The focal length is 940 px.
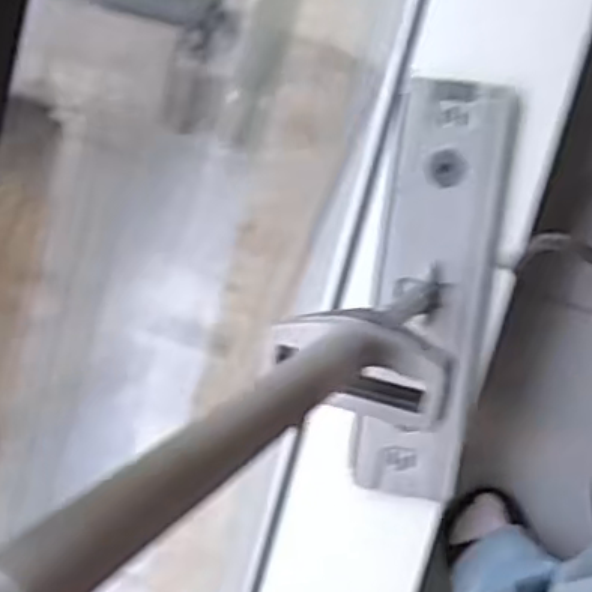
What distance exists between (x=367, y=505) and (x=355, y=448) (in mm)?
67

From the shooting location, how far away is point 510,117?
39.07 inches

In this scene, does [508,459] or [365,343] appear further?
[508,459]

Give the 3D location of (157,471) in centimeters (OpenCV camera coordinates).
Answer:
(-5.8, 7.3, 38.8)

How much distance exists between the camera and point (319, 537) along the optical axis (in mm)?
1060

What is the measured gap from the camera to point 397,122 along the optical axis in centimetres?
102.7

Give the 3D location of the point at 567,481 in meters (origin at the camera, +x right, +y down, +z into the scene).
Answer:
(0.330, 0.225, 1.108)

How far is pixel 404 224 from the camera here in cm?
102.0

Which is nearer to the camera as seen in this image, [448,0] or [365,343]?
[365,343]

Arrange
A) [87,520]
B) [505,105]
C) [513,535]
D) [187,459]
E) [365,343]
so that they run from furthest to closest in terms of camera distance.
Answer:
[513,535] > [505,105] > [365,343] > [187,459] > [87,520]

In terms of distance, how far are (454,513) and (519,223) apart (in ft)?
1.206

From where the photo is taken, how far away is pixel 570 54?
0.978m

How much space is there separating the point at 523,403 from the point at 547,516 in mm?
142

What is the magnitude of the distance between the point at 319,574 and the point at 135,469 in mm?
739

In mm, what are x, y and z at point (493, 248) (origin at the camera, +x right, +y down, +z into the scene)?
(210, -50, 996)

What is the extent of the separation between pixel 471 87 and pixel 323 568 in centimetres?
55.4

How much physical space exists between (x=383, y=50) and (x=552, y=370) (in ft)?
1.366

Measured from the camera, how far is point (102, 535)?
0.349m

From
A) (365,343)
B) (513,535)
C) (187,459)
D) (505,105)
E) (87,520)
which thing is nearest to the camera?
(87,520)

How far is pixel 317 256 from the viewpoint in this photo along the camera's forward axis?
40.86 inches

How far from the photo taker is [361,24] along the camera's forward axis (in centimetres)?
103.9

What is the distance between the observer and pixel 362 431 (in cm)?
102.4
